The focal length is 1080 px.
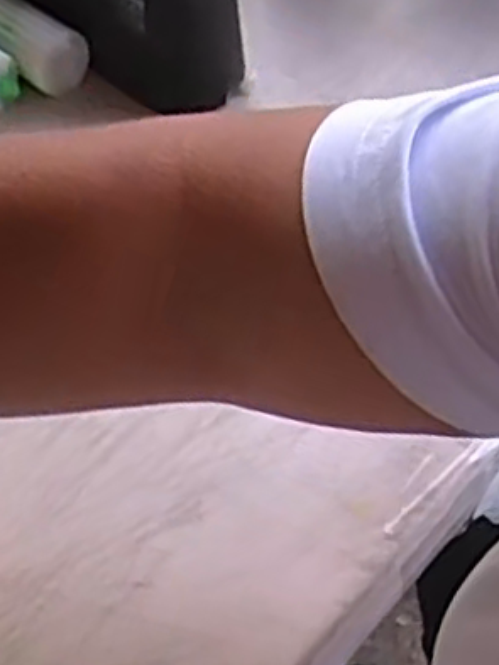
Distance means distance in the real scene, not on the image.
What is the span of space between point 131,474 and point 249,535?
54 mm

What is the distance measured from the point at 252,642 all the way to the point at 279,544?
1.58 inches

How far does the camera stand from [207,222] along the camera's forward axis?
286 mm

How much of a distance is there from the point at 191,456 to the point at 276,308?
16.2 cm

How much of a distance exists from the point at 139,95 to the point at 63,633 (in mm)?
290

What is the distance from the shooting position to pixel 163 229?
0.948 ft

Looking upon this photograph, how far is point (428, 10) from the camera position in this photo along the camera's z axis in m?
0.602

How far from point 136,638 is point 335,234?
0.635 feet

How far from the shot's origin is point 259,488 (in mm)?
428

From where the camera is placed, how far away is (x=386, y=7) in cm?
60.0

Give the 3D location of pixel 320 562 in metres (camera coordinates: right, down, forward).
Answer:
(0.027, 0.088, 0.406)

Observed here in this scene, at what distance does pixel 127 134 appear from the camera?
0.297 meters

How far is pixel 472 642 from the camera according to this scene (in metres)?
0.301

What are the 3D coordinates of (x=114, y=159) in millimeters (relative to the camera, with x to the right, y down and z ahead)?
(-35, -45, 292)

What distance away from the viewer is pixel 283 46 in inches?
22.58

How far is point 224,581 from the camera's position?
1.327 ft

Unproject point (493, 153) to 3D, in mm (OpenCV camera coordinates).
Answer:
(58, -43, 256)
